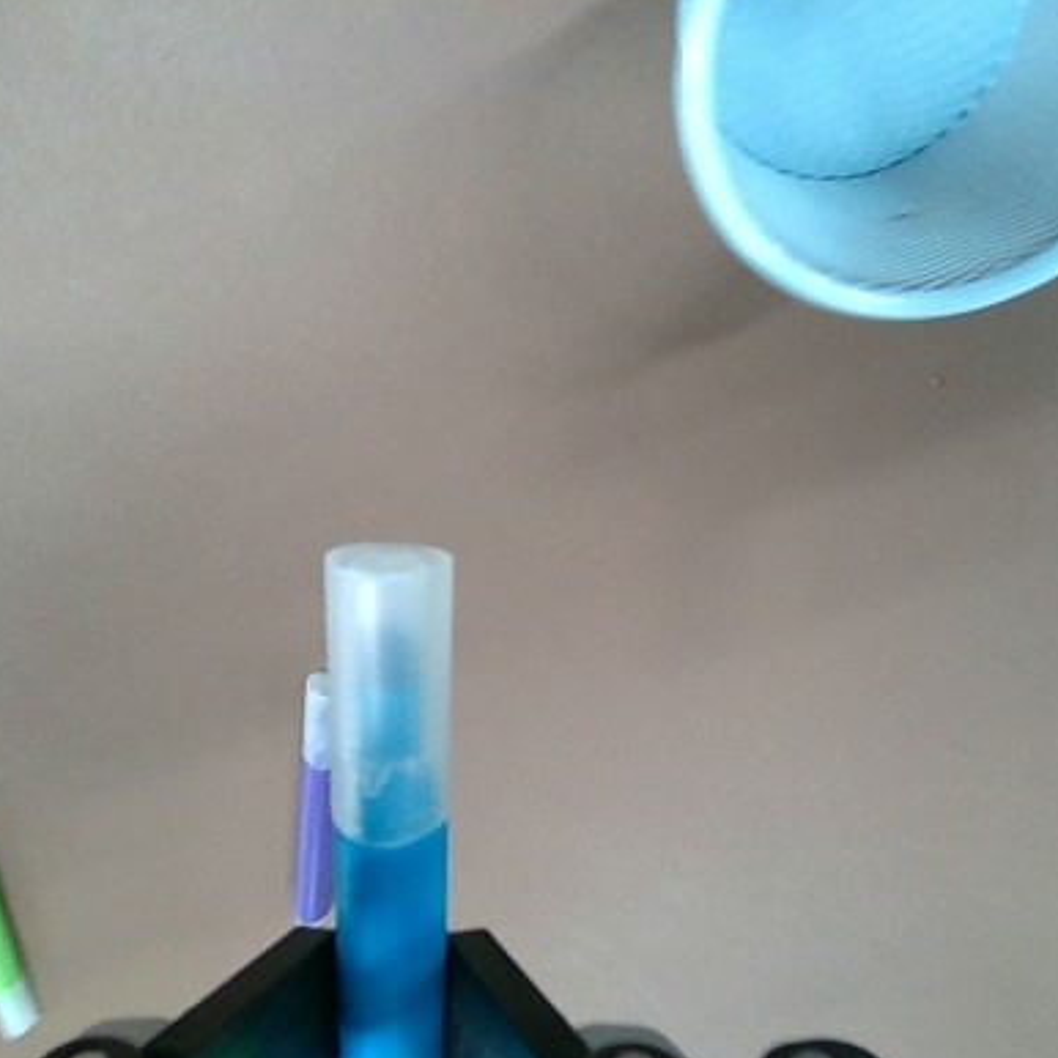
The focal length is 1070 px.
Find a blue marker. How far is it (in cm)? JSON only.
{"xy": [387, 593], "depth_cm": 12.6}
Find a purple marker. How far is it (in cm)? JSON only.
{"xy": [313, 894], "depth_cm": 44.3}
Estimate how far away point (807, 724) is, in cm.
37.9
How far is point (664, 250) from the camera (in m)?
0.29
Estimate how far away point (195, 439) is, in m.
0.34
